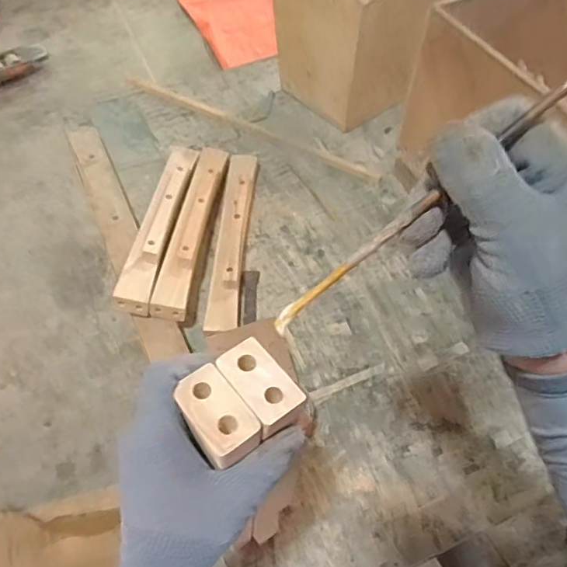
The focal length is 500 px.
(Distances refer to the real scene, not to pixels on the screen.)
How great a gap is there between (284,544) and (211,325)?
0.982 ft

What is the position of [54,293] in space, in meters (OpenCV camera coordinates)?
(-0.832, 0.044, 1.786)

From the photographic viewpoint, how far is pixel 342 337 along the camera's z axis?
721mm

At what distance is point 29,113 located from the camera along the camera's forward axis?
2.465 metres

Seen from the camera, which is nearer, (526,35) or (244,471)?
(244,471)

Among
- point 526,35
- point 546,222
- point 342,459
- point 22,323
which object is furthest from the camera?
point 22,323

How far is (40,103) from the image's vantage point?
250.8 centimetres

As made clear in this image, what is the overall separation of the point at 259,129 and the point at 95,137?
30.9cm

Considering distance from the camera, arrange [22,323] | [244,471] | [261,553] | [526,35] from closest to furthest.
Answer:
[244,471] → [261,553] → [526,35] → [22,323]

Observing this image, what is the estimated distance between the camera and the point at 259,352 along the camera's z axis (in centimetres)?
26.9

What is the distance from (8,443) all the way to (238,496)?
56.58 inches

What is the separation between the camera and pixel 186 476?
0.241 metres

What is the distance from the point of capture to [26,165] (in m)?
2.234

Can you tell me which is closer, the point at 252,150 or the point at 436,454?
the point at 436,454

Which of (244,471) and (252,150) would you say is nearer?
(244,471)

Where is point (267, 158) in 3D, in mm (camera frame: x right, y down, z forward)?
(-32, -225, 965)

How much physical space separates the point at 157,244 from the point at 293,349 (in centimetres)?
24.5

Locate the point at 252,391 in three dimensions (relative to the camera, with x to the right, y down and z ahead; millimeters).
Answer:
(-17, 58, 256)

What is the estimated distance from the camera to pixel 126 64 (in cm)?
262.0

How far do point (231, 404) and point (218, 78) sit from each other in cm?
103.3

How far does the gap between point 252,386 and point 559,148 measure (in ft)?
0.570

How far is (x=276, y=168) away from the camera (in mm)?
942

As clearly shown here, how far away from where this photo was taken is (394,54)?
38.29 inches
